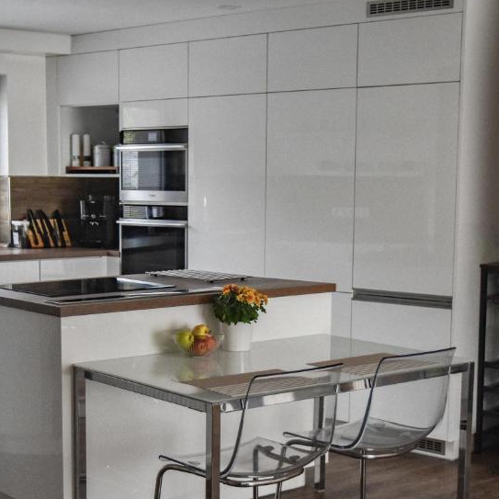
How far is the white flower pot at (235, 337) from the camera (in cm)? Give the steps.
Edge pixels: (220, 326), (254, 326)
Actual size ≈ 14.1 cm
Apparent size = 254 − 220 = 34 px
Focal length ≈ 990 px
Depth = focal length × actual size ÷ apparent size = 990 × 14.1 ÷ 34 = 410.6 cm
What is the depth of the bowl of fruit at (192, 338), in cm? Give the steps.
Edge pixels: (174, 340), (217, 340)
Actual size ≈ 17.4 cm
Apparent size = 217 − 174 = 43 px
Depth = focal length × actual size ÷ apparent size = 990 × 17.4 ÷ 43 = 400.6 cm
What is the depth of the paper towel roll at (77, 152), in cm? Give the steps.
Edge pixels: (76, 133), (75, 167)
Actual size ≈ 24.3 cm
Apparent size = √((76 − 75)² + (167 − 133)²) = 34 px
Depth = focal length × actual size ÷ apparent size = 990 × 24.3 ÷ 34 = 707.6 cm
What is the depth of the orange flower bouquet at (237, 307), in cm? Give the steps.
Edge pixels: (212, 303), (268, 303)
Actual size ≈ 22.6 cm
Apparent size = 268 − 212 = 56 px
Depth = focal length × actual size ÷ apparent size = 990 × 22.6 ÷ 56 = 399.5 cm
